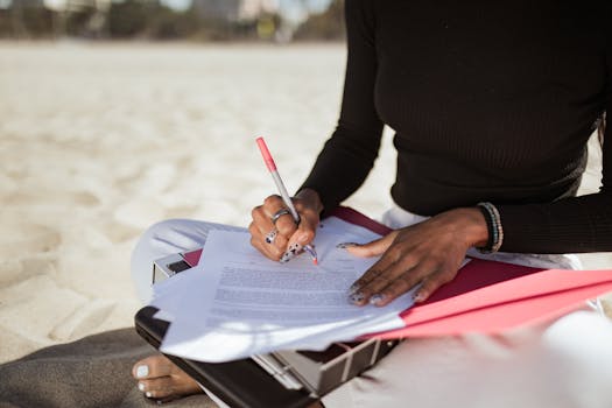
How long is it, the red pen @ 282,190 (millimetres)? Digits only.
149
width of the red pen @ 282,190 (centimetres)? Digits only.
0.8
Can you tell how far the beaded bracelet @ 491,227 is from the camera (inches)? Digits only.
31.7
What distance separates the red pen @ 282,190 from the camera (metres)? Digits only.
0.841
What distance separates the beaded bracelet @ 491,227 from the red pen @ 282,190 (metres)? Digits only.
0.215
